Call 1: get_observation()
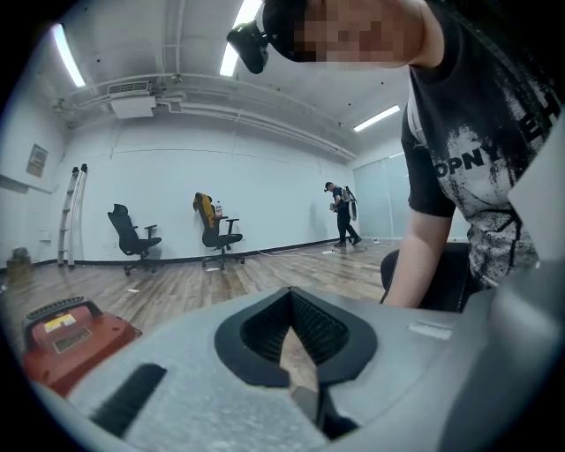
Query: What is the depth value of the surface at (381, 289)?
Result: 0.91 metres
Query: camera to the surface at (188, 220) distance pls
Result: 2.15 metres
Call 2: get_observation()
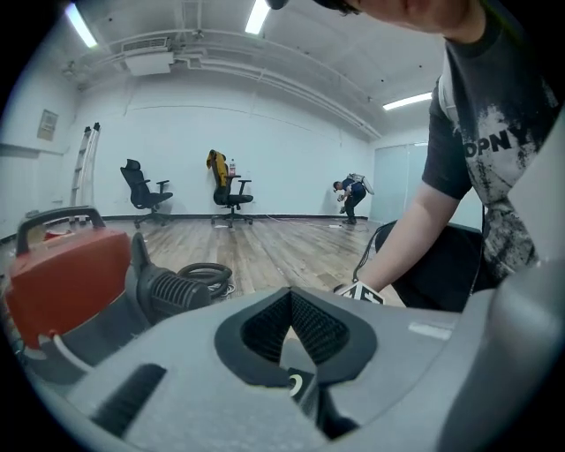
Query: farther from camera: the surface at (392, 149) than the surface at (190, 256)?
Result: yes
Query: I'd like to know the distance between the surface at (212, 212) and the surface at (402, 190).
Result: 4.78 metres
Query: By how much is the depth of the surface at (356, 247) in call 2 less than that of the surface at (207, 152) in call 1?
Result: 0.90 metres
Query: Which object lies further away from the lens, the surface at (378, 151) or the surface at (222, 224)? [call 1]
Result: the surface at (378, 151)
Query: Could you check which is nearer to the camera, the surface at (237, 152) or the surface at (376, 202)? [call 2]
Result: the surface at (237, 152)
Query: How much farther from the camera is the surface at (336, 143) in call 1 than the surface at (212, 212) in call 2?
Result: 1.48 metres
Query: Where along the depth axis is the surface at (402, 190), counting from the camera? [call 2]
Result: 3.03 metres
